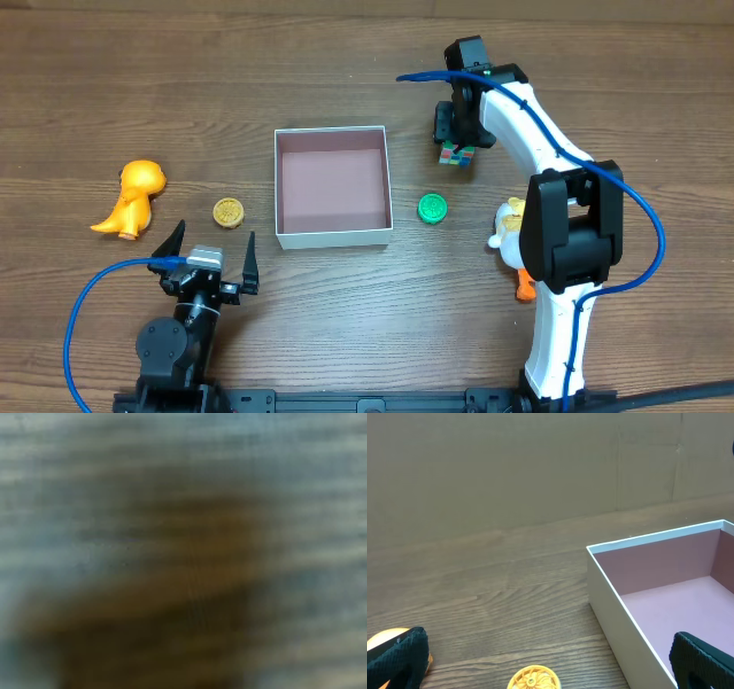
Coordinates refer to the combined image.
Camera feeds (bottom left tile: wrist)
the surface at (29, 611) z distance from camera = 4.6 in.
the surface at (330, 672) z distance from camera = 4.7 in.
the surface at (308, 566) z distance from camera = 4.6 in.
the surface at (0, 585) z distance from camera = 4.6 in.
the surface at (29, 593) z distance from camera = 4.6 in.
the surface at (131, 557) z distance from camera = 4.6 in.
